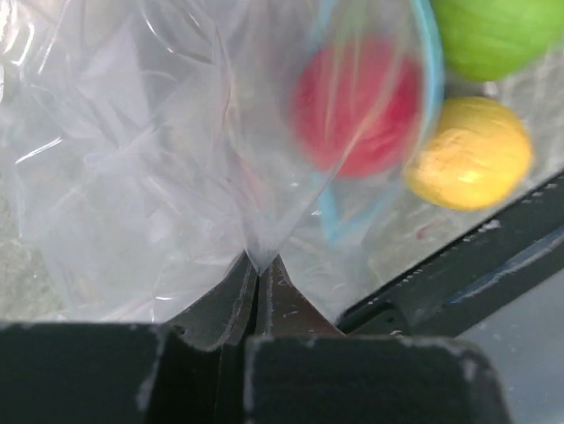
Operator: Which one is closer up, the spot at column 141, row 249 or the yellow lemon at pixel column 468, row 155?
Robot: the yellow lemon at pixel column 468, row 155
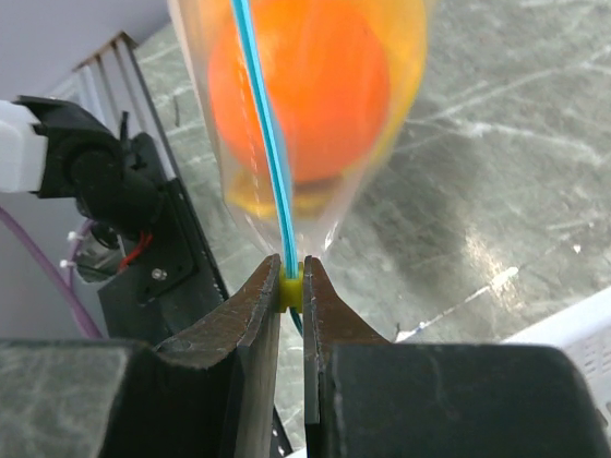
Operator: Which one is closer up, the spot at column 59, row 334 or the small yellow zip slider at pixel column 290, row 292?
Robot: the small yellow zip slider at pixel column 290, row 292
